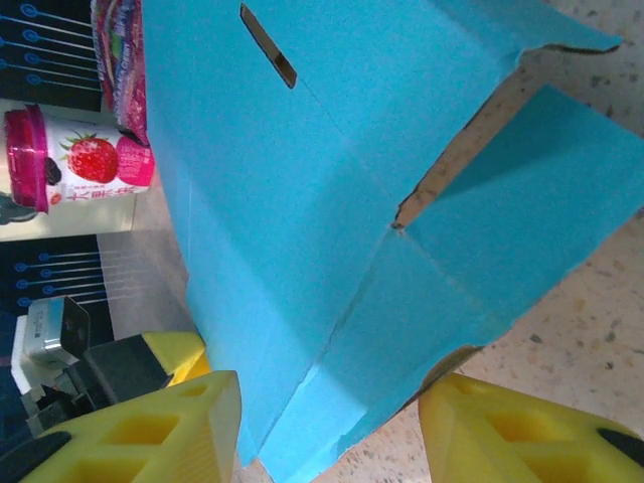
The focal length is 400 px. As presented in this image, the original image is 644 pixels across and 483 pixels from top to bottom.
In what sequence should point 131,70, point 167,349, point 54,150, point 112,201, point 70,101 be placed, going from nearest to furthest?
point 167,349
point 54,150
point 131,70
point 112,201
point 70,101

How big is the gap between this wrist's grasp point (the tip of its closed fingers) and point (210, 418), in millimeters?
30

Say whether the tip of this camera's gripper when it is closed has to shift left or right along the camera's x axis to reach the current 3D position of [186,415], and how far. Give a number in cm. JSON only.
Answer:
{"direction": "left", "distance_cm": 2.6}

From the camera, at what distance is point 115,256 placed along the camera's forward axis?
62.8 centimetres

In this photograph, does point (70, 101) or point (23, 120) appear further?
point (70, 101)

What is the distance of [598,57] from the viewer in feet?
0.287

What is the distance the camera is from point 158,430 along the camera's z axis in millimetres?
73

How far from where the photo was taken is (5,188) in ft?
1.264

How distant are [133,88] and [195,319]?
231 mm

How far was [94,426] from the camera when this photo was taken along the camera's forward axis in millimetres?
67

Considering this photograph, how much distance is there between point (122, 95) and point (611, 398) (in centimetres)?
41.4

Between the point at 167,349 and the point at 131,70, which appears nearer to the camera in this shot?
the point at 167,349

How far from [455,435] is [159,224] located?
0.385 metres

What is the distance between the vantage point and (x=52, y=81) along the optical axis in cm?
59.8

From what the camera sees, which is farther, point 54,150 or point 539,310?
point 54,150

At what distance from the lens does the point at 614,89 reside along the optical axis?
8.6 cm

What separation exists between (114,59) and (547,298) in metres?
0.399

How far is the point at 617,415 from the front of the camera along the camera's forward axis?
0.292 feet

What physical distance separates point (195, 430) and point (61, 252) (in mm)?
894

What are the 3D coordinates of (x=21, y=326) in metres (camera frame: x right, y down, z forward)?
(-0.207, 0.056, 0.268)

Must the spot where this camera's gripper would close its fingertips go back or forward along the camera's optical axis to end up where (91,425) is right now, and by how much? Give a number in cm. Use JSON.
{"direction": "back", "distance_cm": 2.6}

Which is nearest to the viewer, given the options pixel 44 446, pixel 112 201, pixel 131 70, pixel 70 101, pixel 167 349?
pixel 44 446

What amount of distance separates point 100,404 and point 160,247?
201 millimetres

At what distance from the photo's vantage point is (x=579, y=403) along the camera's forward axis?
9.5 centimetres

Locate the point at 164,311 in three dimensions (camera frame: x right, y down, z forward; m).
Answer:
(-0.165, 0.068, 0.408)

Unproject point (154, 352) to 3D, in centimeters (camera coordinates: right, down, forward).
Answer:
(-10.5, 6.6, 24.3)

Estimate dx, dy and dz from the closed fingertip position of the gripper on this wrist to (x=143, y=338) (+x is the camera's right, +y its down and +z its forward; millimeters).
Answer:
(-115, 24, 154)
